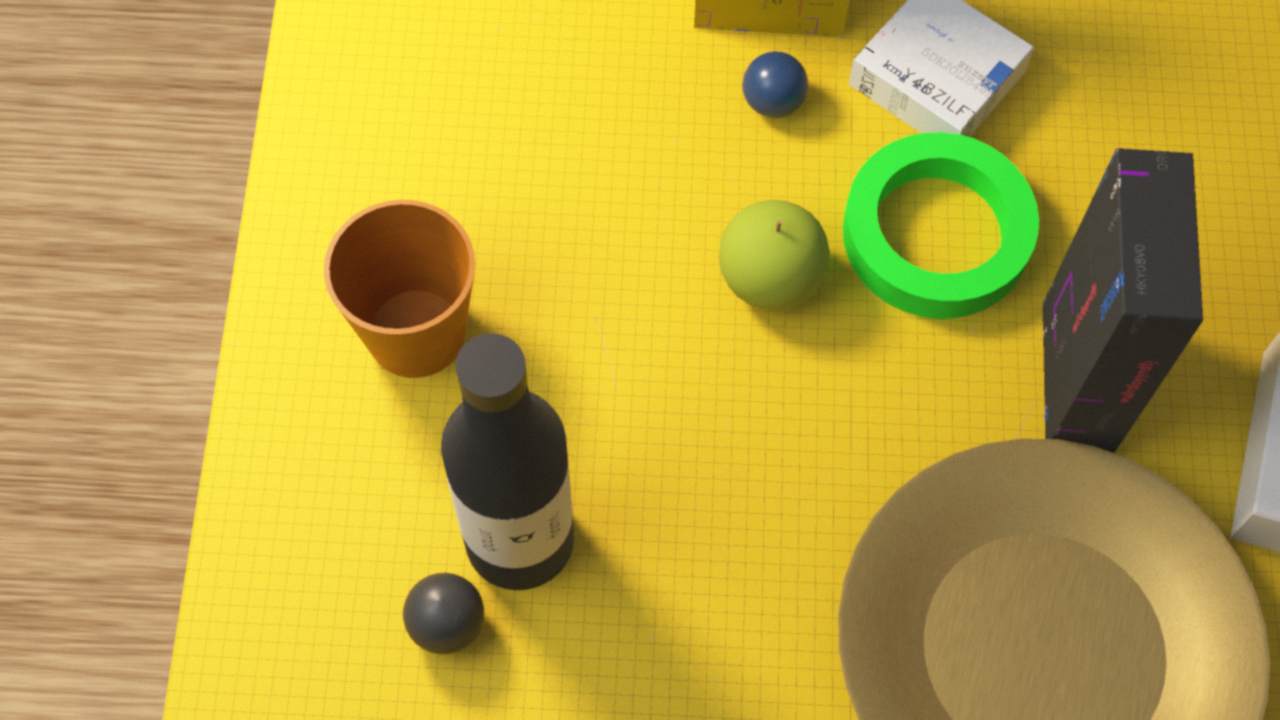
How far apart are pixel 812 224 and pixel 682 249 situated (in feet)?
0.289

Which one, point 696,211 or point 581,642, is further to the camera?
point 696,211

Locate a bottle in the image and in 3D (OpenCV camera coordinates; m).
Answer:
(507, 469), at (-0.061, 0.050, 0.838)

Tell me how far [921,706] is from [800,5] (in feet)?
1.397

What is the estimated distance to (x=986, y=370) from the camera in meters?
1.037

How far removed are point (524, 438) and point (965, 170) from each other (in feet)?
1.227

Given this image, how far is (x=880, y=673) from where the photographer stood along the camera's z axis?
94.8 cm

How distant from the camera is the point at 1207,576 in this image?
0.970m

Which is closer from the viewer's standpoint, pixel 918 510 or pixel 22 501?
pixel 918 510

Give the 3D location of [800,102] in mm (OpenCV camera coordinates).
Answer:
(95, -153, 1083)

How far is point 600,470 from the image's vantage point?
1010mm

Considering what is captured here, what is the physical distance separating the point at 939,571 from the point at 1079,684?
93 mm

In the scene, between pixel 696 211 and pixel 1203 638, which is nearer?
pixel 1203 638

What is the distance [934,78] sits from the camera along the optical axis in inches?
42.62

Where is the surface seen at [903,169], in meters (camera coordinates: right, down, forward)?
(0.154, -0.112, 1.067)

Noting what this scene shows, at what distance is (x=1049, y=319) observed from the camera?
102.9 centimetres

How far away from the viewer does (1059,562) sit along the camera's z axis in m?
0.986

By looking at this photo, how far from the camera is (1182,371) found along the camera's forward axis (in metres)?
1.037
